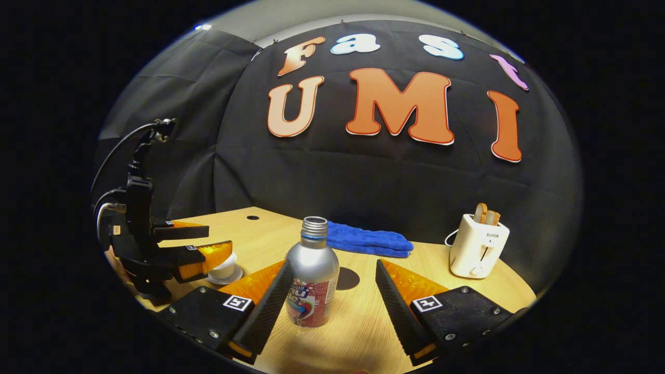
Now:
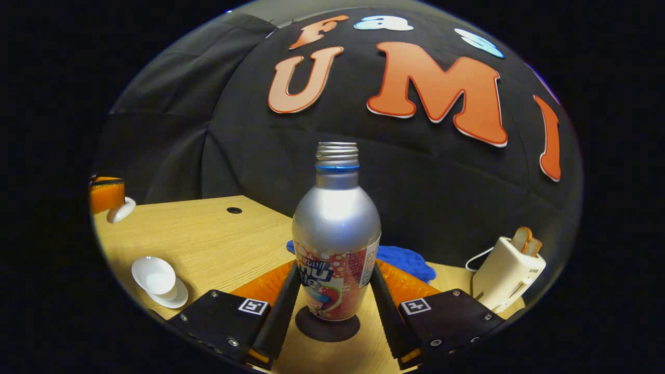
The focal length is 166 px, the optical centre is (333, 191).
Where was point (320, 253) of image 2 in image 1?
moved
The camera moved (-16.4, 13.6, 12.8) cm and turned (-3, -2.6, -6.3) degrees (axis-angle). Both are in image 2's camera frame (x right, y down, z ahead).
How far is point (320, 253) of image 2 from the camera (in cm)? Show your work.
Same point in image 1: it moved, so can't triangulate
Depth by eye ~ 9.3 cm
